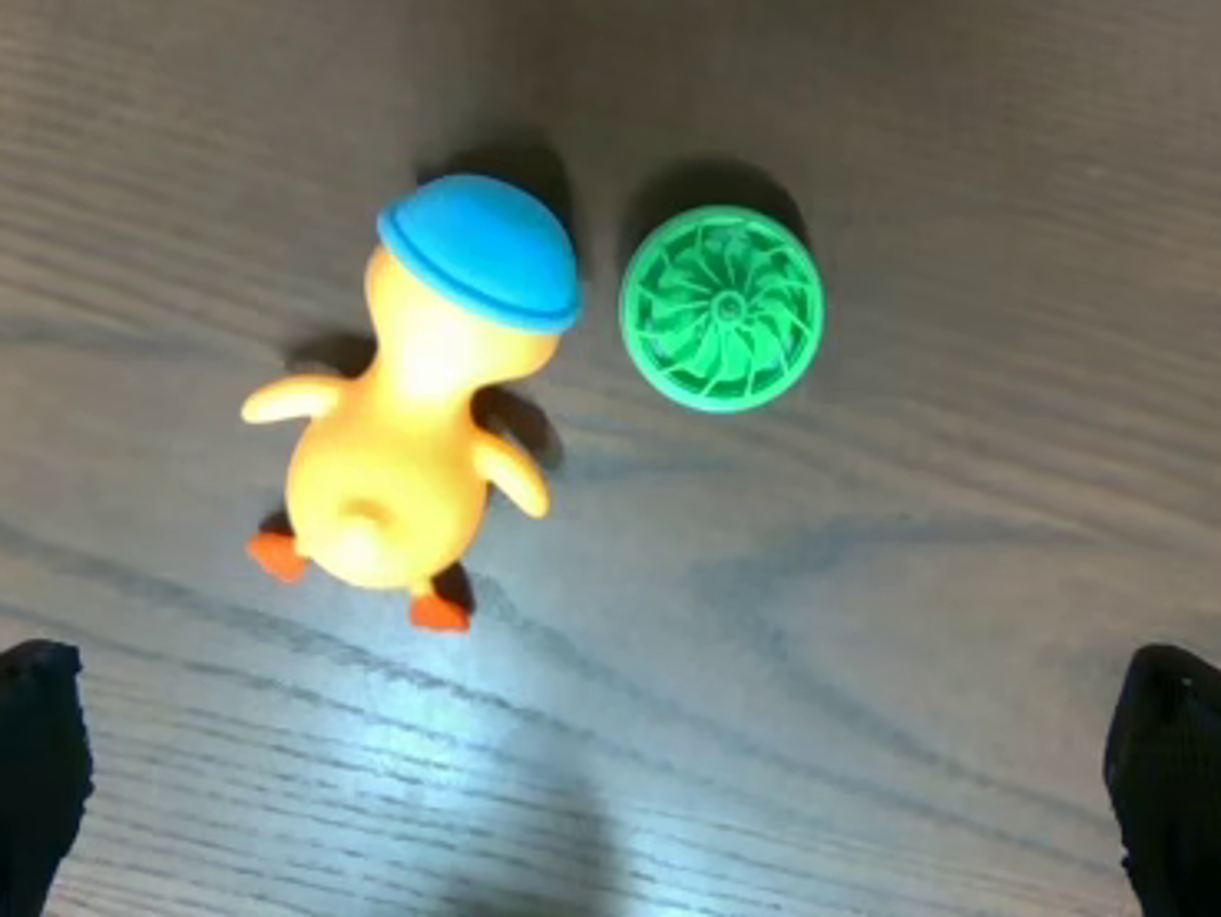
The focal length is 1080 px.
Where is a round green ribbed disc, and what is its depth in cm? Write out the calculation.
Location: (719, 292)
Endpoints: (721, 206), (721, 412)
Size in pixels = 412 - 206 = 206 px
Actual size ~ 5.2 cm
Depth = focal length * actual size / size in pixels = 1080 * 5.2 / 206 = 27.3 cm
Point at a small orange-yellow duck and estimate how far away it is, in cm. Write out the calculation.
Location: (468, 283)
Endpoints: (321, 564), (558, 224)
Size in pixels = sqrt((558 - 321)**2 + (564 - 224)**2) = 414 px
Actual size ~ 9.8 cm
Depth = focal length * actual size / size in pixels = 1080 * 9.8 / 414 = 25.6 cm
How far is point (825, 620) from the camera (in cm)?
29.7
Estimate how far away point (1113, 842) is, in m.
0.299
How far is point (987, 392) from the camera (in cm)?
29.6
